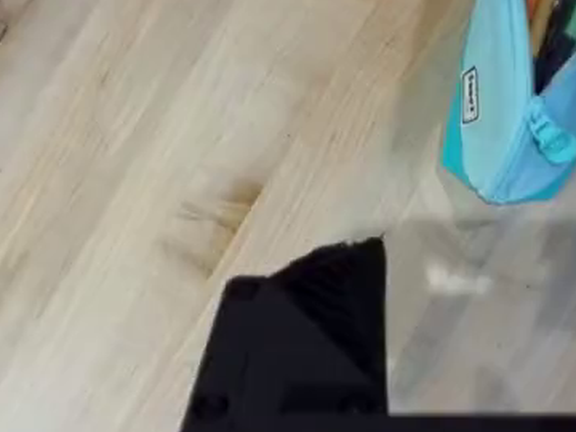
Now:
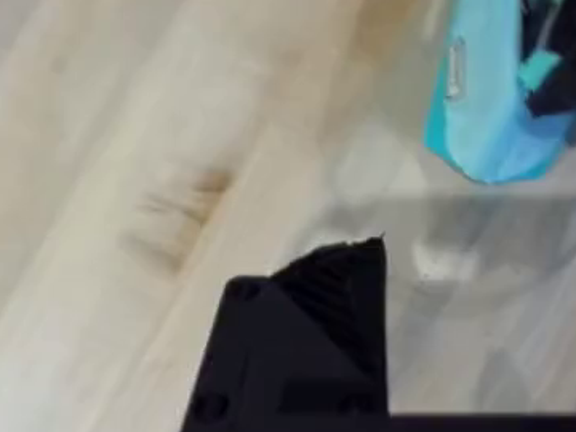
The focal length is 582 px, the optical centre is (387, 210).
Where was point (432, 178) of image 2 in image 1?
[450, 198]
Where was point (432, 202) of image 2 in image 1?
[449, 220]
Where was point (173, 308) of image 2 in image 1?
[202, 310]
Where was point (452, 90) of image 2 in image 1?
[467, 115]
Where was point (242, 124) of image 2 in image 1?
[271, 139]
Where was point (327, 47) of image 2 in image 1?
[353, 69]
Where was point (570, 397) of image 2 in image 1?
[575, 408]
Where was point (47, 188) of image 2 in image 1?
[88, 194]
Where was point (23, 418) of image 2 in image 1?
[60, 409]
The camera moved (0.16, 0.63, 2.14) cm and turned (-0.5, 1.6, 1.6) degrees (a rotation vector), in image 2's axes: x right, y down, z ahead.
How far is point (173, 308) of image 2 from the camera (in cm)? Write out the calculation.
Match in image 1: (202, 310)
Lens distortion: small
Corrected for the turn = (202, 310) rotated by (0.5, -1.6, -1.6) degrees = (187, 311)
Disparity in x = 187 - 173 = 14 px
Pixels from centre = 187 - 387 = -200 px
Depth = (focal length * move right - pixels from centre * move ahead) / disparity = (582 * 0.16 - (-200) * 2.14) / 14 = (93.12 - (-428)) / 14 = 521.12 / 14 = 37.2 cm
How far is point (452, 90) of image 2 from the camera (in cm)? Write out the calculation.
Match in image 1: (467, 115)
Lens distortion: small
Corrected for the turn = (467, 115) rotated by (0.5, -1.6, -1.6) degrees = (448, 108)
Disparity in y = 108 - 90 = 18 px
Pixels from centre = 108 - 210 = -102 px
Depth = (focal length * move down - pixels from centre * move ahead) / disparity = (582 * 0.63 - (-102) * 2.14) / 18 = (366.66 - (-218.28)) / 18 = 584.94 / 18 = 32.5 cm
